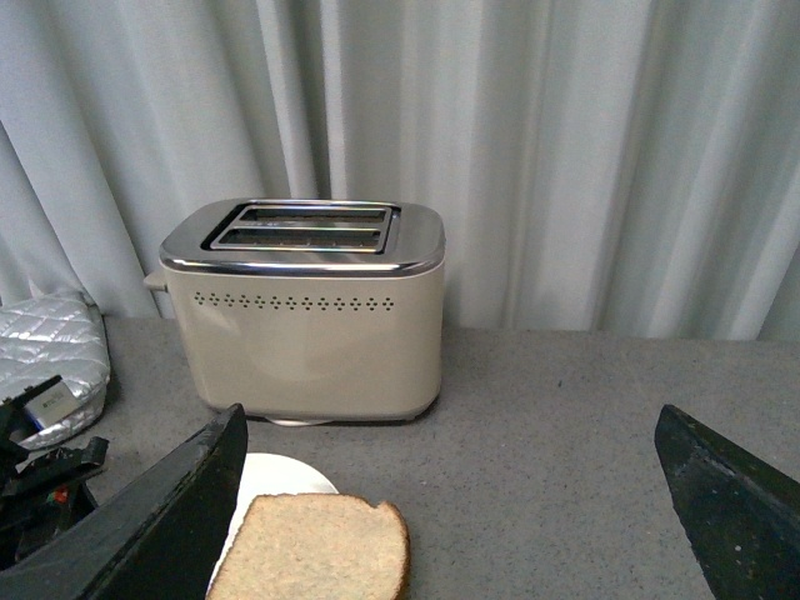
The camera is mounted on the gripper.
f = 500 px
is the toaster within 0.2 m of the gripper fingertips, measured straight-line? Reply YES or NO.

NO

With respect to the bread near [313, 550], what is the relative position of the toaster near [305, 305] along the camera's left/right, up/down and forward/back axes? Use metres.

0.016 m left, 0.174 m up, 0.061 m forward

